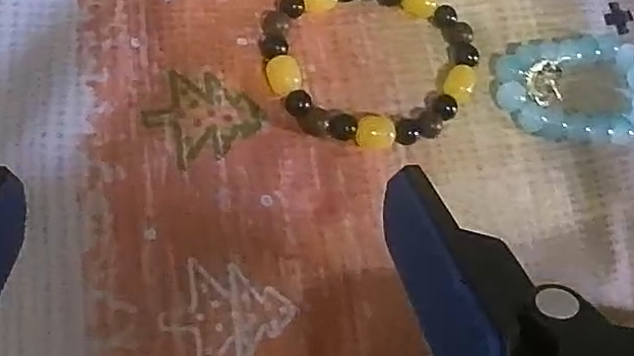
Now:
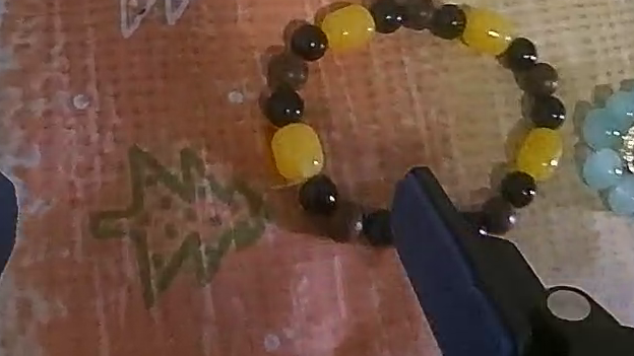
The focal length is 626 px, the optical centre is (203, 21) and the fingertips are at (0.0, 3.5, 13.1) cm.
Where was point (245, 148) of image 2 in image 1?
[248, 72]
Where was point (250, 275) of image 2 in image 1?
[251, 154]
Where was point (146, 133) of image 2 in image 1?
[180, 61]
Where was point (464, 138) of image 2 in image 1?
[403, 72]
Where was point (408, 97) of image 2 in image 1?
[362, 44]
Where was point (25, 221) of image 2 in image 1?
[96, 118]
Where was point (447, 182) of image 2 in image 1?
[391, 100]
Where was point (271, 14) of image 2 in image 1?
out of view
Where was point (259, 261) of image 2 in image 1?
[258, 145]
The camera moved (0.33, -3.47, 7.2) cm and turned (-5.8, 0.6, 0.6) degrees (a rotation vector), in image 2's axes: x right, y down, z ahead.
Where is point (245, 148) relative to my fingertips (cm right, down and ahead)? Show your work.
Match in image 1: (248, 72)
Lens distortion: small
Corrected for the turn = (248, 72) rotated by (5.8, -0.6, -0.6) degrees = (241, 8)
Disparity in y = 8 − 148 = -140 px
Pixels from centre = 8 − 21 = -13 px
Depth = (focal length × move down − pixels from centre × move ahead) ÷ disparity = (626 × (-3.47) − (-13) × 7.2) ÷ (-140) = (-2172.22 − (-93.6)) ÷ (-140) = -2078.62 ÷ (-140) = 14.8 cm
Right of the camera = (x − centre x) × depth ÷ focal length = (245 − 203) × 14.8 ÷ 626 = 1.0 cm
Down from the camera = (y − centre y) × depth ÷ focal length = (148 − 21) × 14.8 ÷ 626 = 3.0 cm
Offset = (right, down, depth) − fingertips = (1.0, 3.0, 14.8) − (0.0, 3.5, 13.1) = (1.0, -0.5, 1.7) cm
Is that point where the fingertips would close? no
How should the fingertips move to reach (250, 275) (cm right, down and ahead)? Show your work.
Match in image 1: (251, 154)
Lens distortion: noticeable, but triangulation still works here
Corrected for the turn = (251, 154) rotated by (5.8, -0.6, -0.6) degrees = (245, 88)
Disparity in y = 88 − 275 = -187 px
Pixels from centre = 88 − 21 = 67 px
Depth = (focal length × move down − pixels from centre × move ahead) ÷ disparity = (626 × (-3.47) − 67 × 7.2) ÷ (-187) = (-2172.22 − 482.4) ÷ (-187) = -2654.62 ÷ (-187) = 14.2 cm
Right of the camera ≈ 1.1 cm
Down from the camera ≈ 6.2 cm
Offset = (right, down, depth) − fingertips = (1.1, 6.2, 14.2) − (0.0, 3.5, 13.1) = (1.1, 2.7, 1.1) cm
Is that point where the fingertips would close? no
